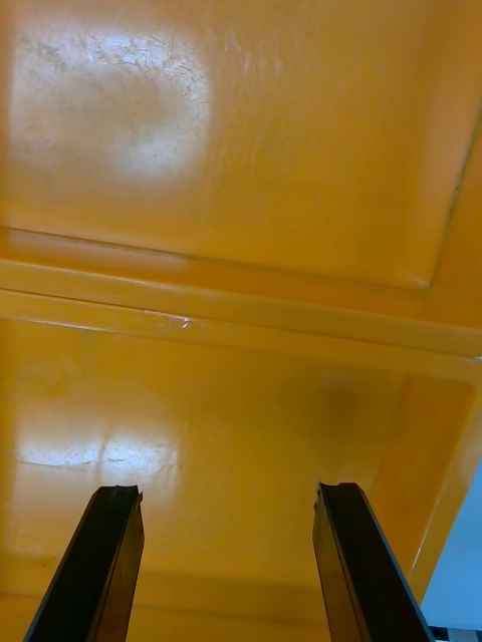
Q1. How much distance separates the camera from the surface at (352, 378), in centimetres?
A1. about 27.6 centimetres

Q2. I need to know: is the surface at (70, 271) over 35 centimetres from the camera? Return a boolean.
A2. false

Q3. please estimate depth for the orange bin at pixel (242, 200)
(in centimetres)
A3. about 24.3 centimetres

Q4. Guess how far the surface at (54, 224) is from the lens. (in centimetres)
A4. about 24.6 centimetres

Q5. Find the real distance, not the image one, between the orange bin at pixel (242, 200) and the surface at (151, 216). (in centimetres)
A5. about 5.8 centimetres

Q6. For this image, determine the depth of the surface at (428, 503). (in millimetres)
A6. about 235 millimetres

